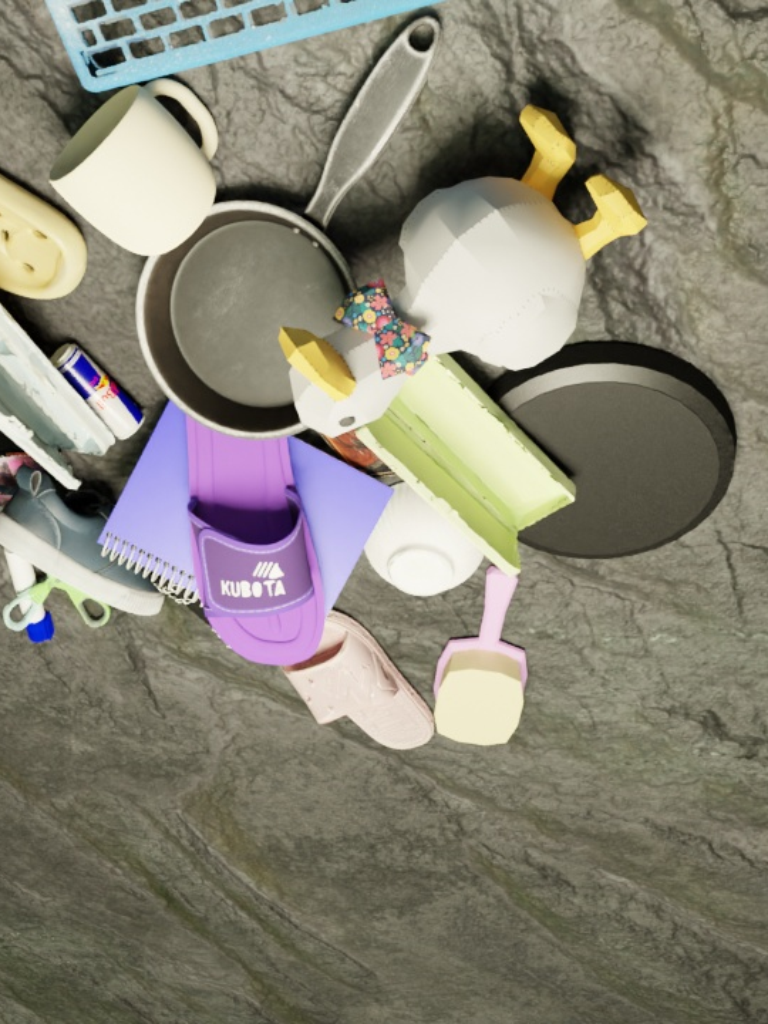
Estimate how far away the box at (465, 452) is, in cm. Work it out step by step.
Edge pixels: (369, 422), (520, 568)
Real span across the view ~ 17.0 cm
Span in the image = sqrt((520 - 369)**2 + (568 - 422)**2) = 210 px
Focal length ~ 1310 px
Depth = focal length * real span / span in the image = 1310 * 17.0 / 210 = 106.0 cm
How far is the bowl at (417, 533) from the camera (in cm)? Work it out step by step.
Edge pixels: (381, 513), (467, 580)
Real span across the view ~ 9.9 cm
Span in the image = sqrt((467 - 381)**2 + (580 - 513)**2) = 109 px
Depth = focal length * real span / span in the image = 1310 * 9.9 / 109 = 119.0 cm
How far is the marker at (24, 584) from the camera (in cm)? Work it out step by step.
Edge pixels: (20, 557), (31, 643)
Real span across the view ~ 9.0 cm
Span in the image = sqrt((31 - 20)**2 + (643 - 557)**2) = 87 px
Depth = focal length * real span / span in the image = 1310 * 9.0 / 87 = 135.5 cm
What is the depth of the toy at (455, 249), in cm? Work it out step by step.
Edge pixels: (320, 434), (598, 175)
Real span across the view ~ 27.1 cm
Span in the image = sqrt((598 - 320)**2 + (434 - 175)**2) = 380 px
Depth = focal length * real span / span in the image = 1310 * 27.1 / 380 = 93.4 cm
